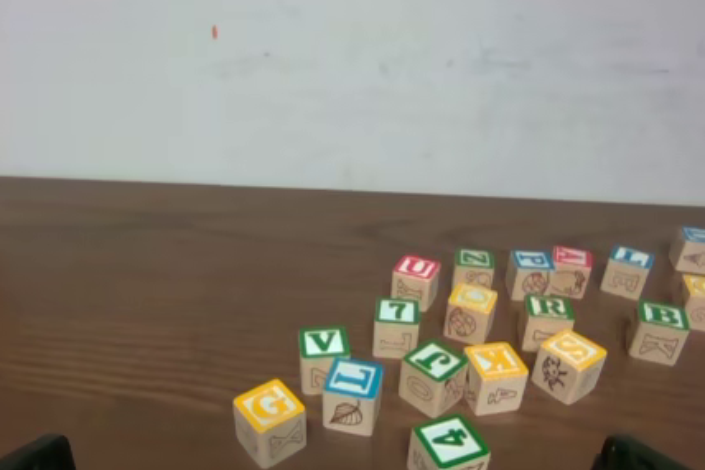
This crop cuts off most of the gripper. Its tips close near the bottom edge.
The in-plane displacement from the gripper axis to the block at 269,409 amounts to 32 mm to the left and 120 mm down.
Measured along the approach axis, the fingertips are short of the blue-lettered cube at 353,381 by 178 mm.
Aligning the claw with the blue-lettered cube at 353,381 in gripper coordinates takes 14 mm to the right and 117 mm down.
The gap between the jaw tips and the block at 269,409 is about 200 mm.
